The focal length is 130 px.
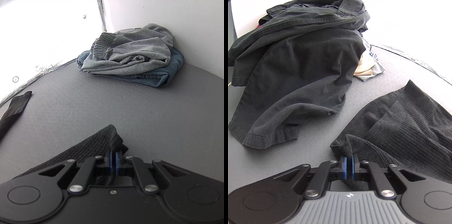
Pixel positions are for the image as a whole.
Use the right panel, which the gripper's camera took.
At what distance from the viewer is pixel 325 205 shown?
1.90 inches

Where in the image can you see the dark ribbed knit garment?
(415,124)

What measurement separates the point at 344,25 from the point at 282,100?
214 millimetres

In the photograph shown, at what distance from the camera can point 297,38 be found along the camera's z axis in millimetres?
223

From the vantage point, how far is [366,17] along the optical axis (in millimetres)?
296

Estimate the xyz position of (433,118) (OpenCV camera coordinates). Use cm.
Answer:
(19.5, 0.8, 22.1)

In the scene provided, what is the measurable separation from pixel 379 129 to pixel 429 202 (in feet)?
0.508

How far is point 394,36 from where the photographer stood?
0.452 m

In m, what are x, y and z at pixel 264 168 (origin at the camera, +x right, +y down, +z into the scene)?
(-0.124, 0.087, 0.169)

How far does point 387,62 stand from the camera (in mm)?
400

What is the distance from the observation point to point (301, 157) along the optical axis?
0.611 feet

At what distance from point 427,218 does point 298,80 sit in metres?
0.293

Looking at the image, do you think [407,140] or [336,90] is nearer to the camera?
[407,140]

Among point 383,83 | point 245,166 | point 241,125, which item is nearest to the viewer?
point 245,166

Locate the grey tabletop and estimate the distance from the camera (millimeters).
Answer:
(263, 164), 174 millimeters

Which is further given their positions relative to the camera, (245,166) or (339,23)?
(339,23)

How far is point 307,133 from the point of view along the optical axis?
215 millimetres

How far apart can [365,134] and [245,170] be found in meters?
0.216

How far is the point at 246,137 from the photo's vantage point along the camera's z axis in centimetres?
15.9
